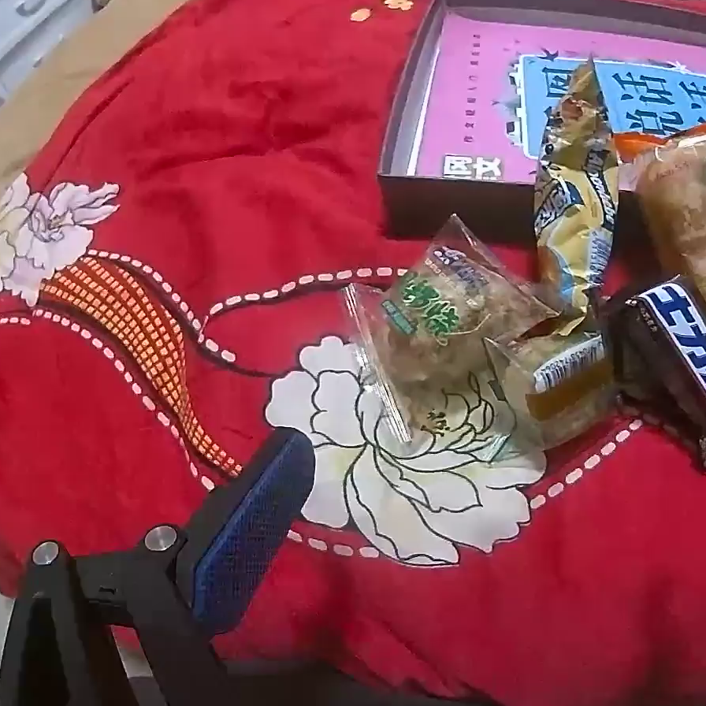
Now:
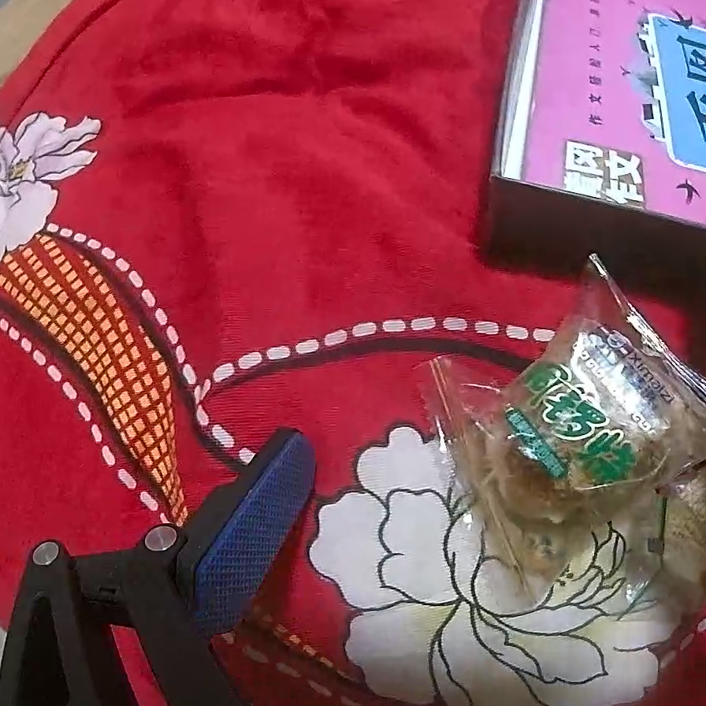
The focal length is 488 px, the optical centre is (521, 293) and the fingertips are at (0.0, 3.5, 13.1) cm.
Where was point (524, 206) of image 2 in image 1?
[405, 191]
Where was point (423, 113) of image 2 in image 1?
[345, 152]
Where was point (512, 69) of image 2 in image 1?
[398, 112]
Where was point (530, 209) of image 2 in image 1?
[410, 194]
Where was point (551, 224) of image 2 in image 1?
[427, 202]
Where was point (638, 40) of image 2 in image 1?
[508, 77]
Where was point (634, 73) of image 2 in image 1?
[502, 102]
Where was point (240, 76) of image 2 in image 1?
[220, 145]
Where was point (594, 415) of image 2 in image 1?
[432, 294]
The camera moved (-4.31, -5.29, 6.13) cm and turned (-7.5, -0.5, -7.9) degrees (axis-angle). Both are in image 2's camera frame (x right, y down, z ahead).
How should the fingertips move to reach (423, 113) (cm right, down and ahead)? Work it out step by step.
Match in image 1: (345, 152)
Lens distortion: too large to triangulate
Estimated depth ≈ 17.6 cm
Right of the camera ≈ -3.8 cm
Down from the camera ≈ -6.9 cm
From the fingertips = (right, down, depth) - fingertips = (-3.8, -6.9, 17.6) - (0.0, 3.5, 13.1) = (-3.8, -10.4, 4.5) cm
Between the fingers? no
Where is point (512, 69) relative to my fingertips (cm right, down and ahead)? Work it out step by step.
Match in image 1: (398, 112)
Lens distortion: too large to triangulate
Estimated depth ≈ 15.5 cm
Right of the camera ≈ -0.3 cm
Down from the camera ≈ -7.7 cm
From the fingertips = (right, down, depth) - fingertips = (-0.3, -7.7, 15.5) - (0.0, 3.5, 13.1) = (-0.3, -11.2, 2.4) cm
Between the fingers? no
